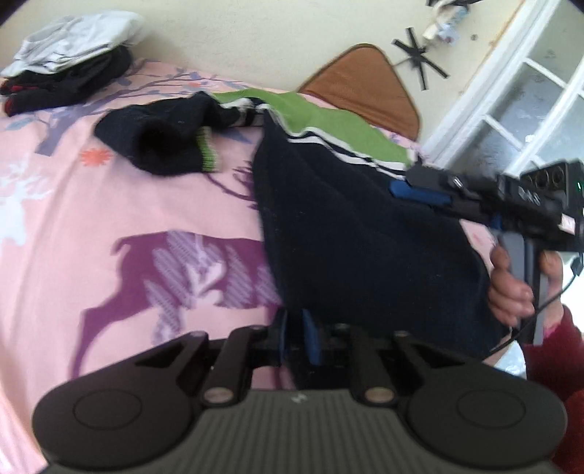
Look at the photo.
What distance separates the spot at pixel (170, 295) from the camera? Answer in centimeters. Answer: Approx. 14.4 centimeters.
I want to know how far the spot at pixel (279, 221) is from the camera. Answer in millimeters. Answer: Approx. 204 millimeters.
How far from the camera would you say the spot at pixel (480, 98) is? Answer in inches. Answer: Approx. 24.2 inches.
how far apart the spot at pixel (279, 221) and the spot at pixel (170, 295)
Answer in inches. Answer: Approx. 3.8 inches.
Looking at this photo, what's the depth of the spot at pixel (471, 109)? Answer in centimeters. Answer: Approx. 64.5 centimeters.
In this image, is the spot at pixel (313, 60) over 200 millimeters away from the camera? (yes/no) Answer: Yes.
